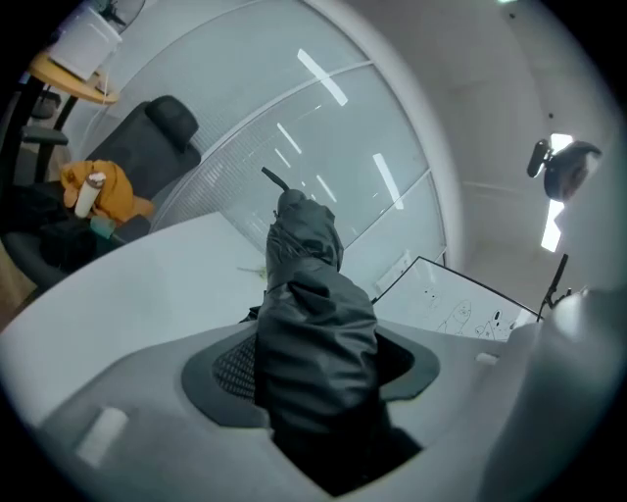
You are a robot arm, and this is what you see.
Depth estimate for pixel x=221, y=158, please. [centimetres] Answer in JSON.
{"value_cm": 72.1}
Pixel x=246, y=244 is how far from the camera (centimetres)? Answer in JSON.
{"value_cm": 84.1}
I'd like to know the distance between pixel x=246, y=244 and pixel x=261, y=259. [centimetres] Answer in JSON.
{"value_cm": 12.5}
